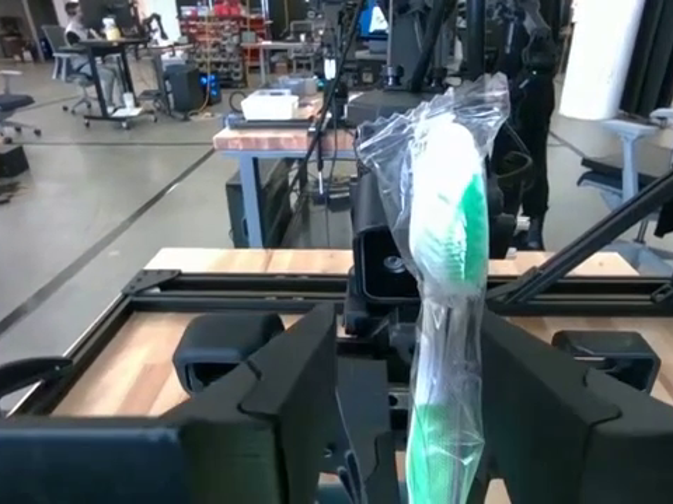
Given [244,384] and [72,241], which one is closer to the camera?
[244,384]

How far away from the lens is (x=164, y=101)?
559.5cm

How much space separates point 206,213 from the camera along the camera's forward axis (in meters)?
3.457

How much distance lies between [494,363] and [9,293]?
305.2 centimetres

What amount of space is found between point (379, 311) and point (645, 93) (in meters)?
5.746

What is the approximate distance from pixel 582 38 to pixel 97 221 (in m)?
4.983

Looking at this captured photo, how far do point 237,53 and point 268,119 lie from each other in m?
4.028

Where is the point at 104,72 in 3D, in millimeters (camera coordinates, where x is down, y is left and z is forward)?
(-2084, 2675, 5396)

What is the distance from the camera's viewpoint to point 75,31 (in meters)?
5.024

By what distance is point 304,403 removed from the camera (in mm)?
70

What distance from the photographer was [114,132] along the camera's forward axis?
5.466m

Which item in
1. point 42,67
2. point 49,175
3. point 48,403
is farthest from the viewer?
point 42,67

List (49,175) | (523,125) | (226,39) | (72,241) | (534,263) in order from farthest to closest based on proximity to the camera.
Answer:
(226,39)
(49,175)
(72,241)
(523,125)
(534,263)

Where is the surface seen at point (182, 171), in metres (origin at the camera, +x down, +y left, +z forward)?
(-0.760, 1.440, 4.375)

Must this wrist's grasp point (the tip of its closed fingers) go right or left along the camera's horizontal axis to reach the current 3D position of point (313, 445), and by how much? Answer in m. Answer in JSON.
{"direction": "left", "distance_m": 0.021}

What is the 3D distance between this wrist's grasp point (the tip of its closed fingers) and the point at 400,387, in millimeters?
89

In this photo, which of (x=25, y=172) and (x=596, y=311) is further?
(x=25, y=172)

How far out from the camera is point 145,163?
15.144 feet

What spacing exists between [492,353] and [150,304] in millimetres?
617

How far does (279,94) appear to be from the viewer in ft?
6.029

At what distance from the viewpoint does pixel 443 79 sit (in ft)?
1.075

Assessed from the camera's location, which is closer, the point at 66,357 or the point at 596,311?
the point at 66,357

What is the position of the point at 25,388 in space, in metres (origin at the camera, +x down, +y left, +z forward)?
(0.144, 0.325, 0.491)

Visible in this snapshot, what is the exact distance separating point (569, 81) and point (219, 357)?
5.758 m

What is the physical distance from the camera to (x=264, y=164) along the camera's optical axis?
188.6 cm

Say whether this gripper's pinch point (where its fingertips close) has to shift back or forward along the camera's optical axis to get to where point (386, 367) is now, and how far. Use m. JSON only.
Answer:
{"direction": "forward", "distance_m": 0.069}

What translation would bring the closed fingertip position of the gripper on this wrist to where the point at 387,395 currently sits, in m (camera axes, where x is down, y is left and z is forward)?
(0.034, -0.003, 0.059)
